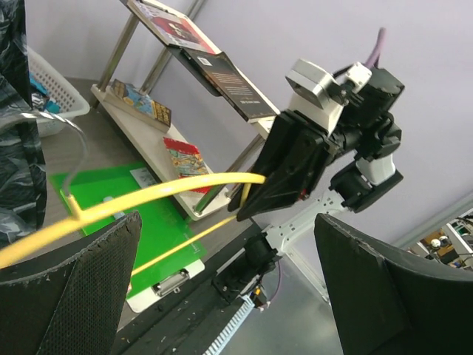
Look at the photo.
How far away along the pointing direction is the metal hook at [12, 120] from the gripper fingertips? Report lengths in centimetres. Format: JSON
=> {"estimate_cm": 15.0}
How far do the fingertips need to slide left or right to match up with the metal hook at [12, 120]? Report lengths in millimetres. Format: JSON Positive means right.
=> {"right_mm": -221}
